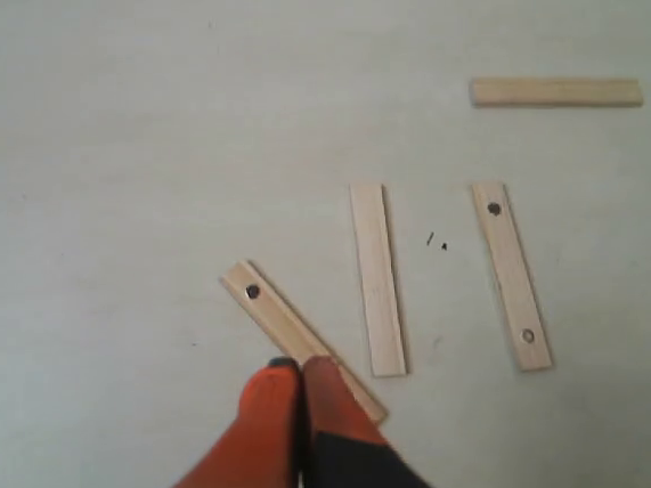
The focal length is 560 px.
I'd like to know the width of the dotted stick seen at (512, 275). Give it in cm. Say it as you would aloud.
=> Two centimetres.
